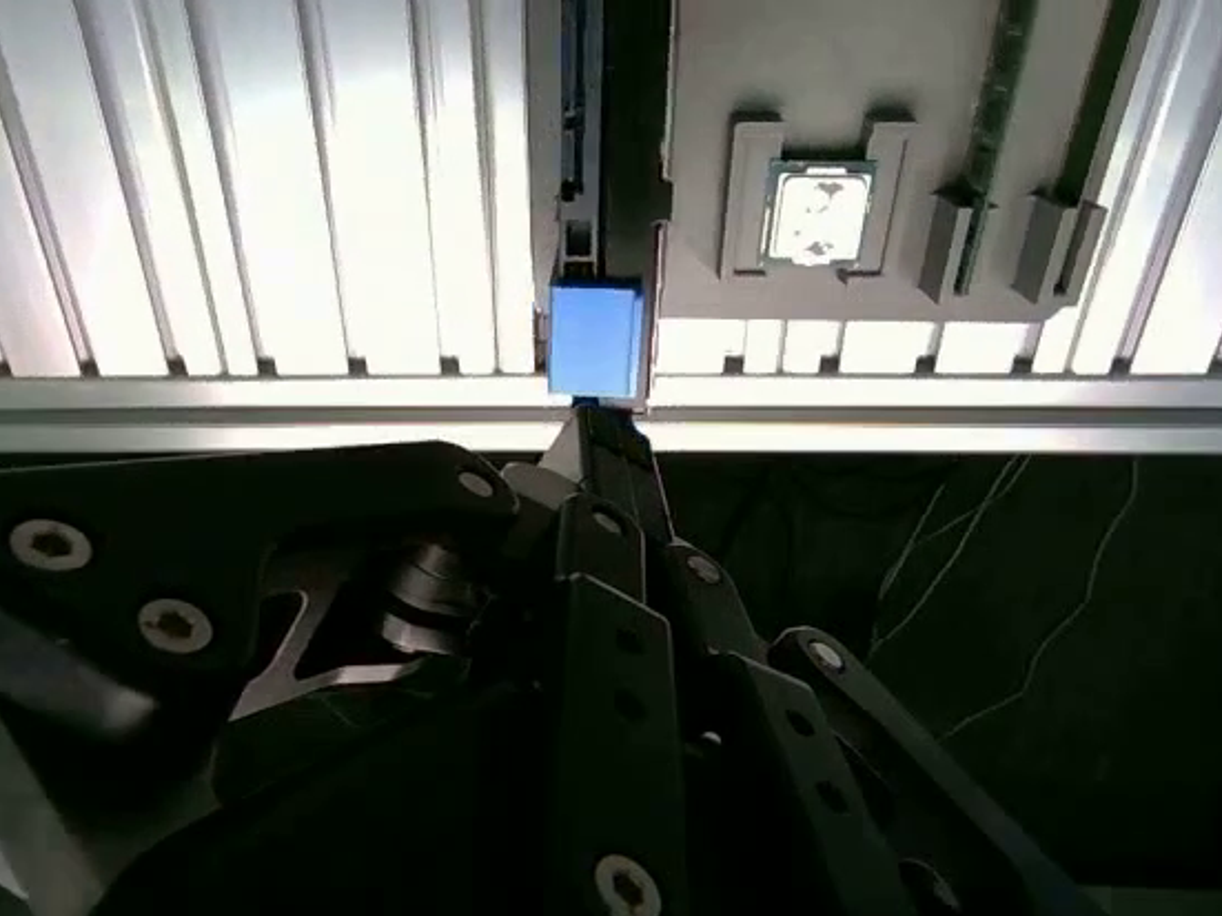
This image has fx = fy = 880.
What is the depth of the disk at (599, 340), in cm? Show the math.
Real size ~ 2.2 cm
Edge pixels: (547, 338), (643, 343)
Apparent size = sqrt((643 - 547)**2 + (343 - 338)**2) = 96 px
Distance from the camera = focal length * real size / apparent size = 880 * 2.2 / 96 = 20.2 cm
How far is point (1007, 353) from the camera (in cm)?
35.9
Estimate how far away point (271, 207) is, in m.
0.341
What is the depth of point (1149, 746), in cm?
162.7
